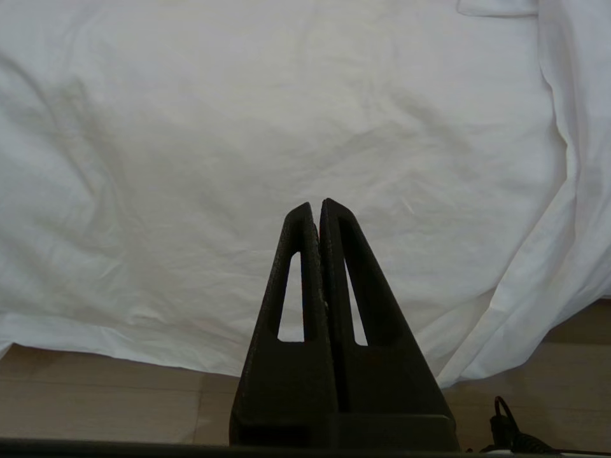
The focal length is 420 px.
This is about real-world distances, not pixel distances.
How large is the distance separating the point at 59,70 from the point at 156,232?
17.5 centimetres

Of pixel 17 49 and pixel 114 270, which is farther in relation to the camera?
pixel 114 270

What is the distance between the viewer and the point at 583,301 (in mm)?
392

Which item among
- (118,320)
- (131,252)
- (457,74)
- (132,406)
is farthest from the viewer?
(132,406)

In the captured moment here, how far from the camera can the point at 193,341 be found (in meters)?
0.518

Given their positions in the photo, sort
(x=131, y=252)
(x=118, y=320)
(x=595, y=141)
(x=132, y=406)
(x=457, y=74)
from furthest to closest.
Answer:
1. (x=132, y=406)
2. (x=118, y=320)
3. (x=131, y=252)
4. (x=457, y=74)
5. (x=595, y=141)

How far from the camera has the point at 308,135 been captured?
0.380m

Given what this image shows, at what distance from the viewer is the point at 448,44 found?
405 millimetres

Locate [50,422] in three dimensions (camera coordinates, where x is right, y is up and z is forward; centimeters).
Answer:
(-46.5, -35.2, 72.3)

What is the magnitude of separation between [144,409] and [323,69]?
673 millimetres

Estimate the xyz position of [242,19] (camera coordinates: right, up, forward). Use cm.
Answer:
(-6.2, 20.5, 40.5)

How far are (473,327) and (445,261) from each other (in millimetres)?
72

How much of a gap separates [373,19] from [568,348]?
0.773m

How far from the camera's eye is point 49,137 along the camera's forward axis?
1.322ft

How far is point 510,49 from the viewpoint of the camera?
1.332ft

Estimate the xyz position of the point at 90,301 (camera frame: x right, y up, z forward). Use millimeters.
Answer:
(-260, -88, 486)

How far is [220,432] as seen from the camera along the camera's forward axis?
2.387 ft

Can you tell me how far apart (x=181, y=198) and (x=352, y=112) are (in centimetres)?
18.1

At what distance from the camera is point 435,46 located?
40.4cm

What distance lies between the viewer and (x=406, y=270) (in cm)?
41.4

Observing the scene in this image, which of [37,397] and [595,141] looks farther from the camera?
[37,397]

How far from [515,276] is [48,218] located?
0.472 m
